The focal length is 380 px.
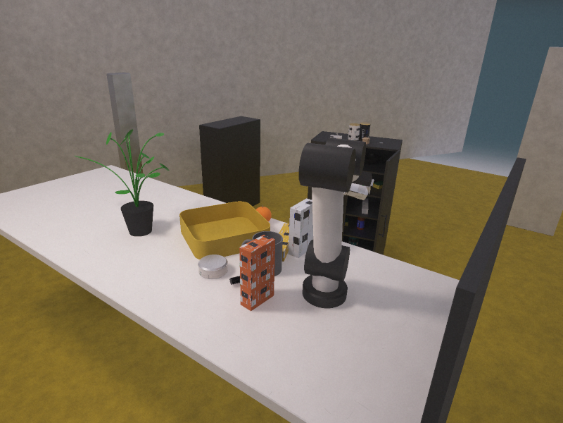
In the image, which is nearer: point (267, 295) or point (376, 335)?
point (376, 335)

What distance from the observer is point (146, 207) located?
1.283 m

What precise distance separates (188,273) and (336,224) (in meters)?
0.487

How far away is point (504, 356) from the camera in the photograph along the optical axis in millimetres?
2019

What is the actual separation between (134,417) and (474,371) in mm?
1629

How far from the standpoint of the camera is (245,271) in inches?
36.27

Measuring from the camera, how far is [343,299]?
989mm

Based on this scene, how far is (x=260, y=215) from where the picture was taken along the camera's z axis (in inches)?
52.27

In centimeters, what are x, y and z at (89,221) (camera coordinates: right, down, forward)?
(-70.0, 3.7, 138.5)

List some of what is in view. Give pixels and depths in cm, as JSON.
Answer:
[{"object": "can", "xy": [212, 266], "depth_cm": 107.5}, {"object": "bin", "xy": [220, 227], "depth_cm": 136.8}, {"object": "box", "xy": [257, 271], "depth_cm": 92.9}]

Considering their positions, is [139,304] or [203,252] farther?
[203,252]

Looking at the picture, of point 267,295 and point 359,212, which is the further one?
point 359,212

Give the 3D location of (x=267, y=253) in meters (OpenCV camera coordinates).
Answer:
(-0.036, 0.103, 0.938)

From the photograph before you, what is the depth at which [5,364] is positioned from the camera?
1875 mm

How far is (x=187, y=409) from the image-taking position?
167.9 centimetres

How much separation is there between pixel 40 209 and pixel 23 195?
0.191 meters

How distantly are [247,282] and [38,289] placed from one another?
83.24 inches

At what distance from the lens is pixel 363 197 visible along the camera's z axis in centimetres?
130.6
